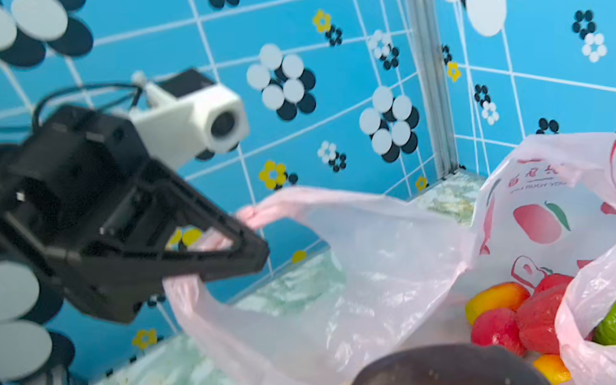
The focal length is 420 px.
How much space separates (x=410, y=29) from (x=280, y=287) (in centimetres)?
51.4

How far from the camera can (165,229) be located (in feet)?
0.89

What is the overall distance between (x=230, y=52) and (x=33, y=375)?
0.50 metres

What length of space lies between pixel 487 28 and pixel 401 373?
2.401 ft

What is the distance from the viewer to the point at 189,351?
644 mm

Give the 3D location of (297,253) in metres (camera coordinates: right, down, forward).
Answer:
(-0.010, 0.108, 0.824)

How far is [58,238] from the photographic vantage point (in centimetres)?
24.3

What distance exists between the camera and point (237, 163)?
29.43 inches

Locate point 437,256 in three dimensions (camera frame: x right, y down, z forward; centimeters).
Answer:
(8.9, 4.1, 27.4)

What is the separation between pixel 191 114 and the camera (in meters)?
0.31

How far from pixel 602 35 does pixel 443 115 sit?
0.38 m

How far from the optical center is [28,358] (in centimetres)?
70.6

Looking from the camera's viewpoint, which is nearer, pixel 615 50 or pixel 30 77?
pixel 615 50

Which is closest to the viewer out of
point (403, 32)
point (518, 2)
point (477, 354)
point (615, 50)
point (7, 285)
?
point (477, 354)

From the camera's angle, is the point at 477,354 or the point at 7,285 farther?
the point at 7,285

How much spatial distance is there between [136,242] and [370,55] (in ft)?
2.08

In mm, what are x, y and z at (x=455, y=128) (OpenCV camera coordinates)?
(315, -132, 855)

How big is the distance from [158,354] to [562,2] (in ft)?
2.42

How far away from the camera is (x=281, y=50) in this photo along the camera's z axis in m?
0.73

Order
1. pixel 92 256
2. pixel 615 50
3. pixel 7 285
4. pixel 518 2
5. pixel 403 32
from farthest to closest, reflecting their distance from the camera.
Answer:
pixel 403 32 > pixel 7 285 > pixel 518 2 > pixel 615 50 > pixel 92 256

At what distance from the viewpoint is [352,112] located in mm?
807

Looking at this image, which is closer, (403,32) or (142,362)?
(142,362)

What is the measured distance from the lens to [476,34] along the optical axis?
2.314ft
